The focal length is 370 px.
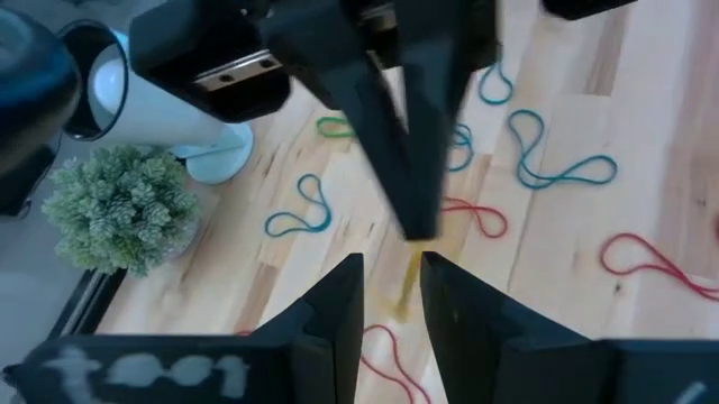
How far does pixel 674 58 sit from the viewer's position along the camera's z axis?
32.8 centimetres

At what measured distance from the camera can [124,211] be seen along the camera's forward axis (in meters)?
0.34

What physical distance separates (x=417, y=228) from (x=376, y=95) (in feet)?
0.14

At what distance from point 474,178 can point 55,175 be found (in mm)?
432

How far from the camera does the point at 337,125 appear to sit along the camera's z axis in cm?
44.2

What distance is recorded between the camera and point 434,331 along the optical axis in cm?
9.3

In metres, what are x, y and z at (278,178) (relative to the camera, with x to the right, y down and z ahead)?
(-0.102, -0.032, 0.445)

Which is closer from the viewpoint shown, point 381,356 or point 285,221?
point 381,356

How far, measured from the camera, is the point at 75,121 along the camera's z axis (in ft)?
1.15

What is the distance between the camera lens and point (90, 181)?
35.5cm

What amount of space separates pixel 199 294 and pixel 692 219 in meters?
0.48

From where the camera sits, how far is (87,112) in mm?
361

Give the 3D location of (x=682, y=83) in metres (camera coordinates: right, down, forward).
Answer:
(0.283, -0.108, 0.317)

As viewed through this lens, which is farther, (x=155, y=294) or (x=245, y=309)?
(x=155, y=294)

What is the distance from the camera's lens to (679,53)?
328mm

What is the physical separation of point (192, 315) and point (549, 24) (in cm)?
51.1
